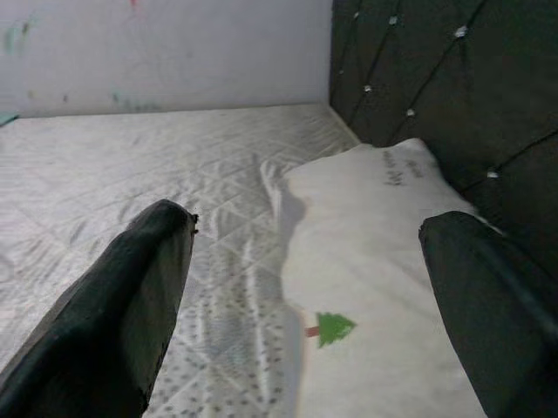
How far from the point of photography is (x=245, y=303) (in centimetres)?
56.0

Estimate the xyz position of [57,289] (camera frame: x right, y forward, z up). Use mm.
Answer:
(-369, 587, -141)

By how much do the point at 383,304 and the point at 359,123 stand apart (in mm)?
802

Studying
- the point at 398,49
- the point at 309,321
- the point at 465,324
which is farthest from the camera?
the point at 398,49

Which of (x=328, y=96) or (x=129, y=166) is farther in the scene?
(x=328, y=96)

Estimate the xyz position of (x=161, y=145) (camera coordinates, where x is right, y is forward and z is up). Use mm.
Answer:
(-367, 1098, 183)

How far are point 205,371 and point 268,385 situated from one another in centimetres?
8.6

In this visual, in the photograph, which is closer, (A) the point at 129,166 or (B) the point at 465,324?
(B) the point at 465,324

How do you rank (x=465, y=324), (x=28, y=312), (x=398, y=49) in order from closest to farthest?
1. (x=465, y=324)
2. (x=28, y=312)
3. (x=398, y=49)

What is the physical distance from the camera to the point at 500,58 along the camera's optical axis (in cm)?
50.5

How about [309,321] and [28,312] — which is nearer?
[309,321]

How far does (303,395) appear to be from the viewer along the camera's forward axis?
0.350 metres

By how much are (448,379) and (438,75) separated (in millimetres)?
543

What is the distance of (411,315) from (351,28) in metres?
0.978

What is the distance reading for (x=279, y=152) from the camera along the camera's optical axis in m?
1.030

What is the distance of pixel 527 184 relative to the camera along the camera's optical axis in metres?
0.474

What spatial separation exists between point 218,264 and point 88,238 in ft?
0.930

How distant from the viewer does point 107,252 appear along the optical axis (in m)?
0.073

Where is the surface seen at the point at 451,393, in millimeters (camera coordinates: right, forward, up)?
(145, 300, -160)

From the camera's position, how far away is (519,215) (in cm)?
49.3

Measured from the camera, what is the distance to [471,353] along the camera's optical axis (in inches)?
3.21

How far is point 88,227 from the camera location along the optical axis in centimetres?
73.8

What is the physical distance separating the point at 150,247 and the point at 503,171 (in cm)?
56.8
